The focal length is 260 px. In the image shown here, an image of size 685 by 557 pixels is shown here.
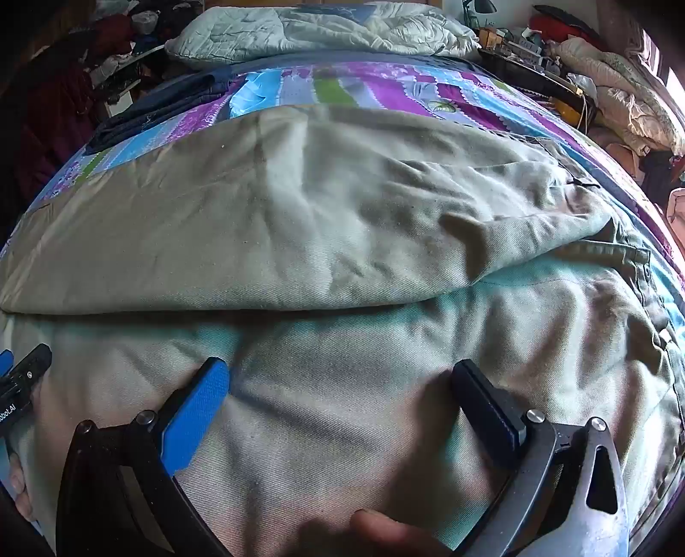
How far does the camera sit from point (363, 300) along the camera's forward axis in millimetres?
110

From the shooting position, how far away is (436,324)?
11.4 cm

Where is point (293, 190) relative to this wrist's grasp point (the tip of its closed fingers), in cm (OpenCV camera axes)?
(-2.9, -9.0, 1.3)

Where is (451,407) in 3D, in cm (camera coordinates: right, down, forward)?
(4.5, 5.1, 9.4)

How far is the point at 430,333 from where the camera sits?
0.11 meters

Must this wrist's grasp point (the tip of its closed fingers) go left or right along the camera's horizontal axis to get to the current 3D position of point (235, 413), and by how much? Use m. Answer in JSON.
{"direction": "left", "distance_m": 0.047}

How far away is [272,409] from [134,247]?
4.90 inches

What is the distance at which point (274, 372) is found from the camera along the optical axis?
4.13 inches

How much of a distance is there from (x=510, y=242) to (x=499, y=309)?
0.121 ft

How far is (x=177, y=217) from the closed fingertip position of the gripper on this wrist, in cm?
12.8

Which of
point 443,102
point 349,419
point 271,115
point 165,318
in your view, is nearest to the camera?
point 349,419

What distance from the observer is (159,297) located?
3.96 inches

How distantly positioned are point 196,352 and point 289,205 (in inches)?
3.50

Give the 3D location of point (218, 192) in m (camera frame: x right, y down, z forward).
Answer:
(-0.076, -0.056, 0.140)

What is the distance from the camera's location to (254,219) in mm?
125

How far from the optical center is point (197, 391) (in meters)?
0.08

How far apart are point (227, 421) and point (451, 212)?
0.15 m

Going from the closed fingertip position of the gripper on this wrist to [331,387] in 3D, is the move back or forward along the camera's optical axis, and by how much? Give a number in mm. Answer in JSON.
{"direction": "back", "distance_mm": 29}

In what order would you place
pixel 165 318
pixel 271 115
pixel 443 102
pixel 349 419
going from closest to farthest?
pixel 349 419
pixel 165 318
pixel 271 115
pixel 443 102

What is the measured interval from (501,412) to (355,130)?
0.692 feet

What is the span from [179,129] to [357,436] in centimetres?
38.9

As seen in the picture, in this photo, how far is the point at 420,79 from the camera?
348mm

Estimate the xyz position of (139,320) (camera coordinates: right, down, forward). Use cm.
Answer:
(-11.9, 2.1, 11.8)

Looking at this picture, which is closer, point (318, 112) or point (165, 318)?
point (165, 318)

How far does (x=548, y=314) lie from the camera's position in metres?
0.11

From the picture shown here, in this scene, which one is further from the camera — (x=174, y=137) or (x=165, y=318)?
(x=174, y=137)

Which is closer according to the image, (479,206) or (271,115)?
(479,206)
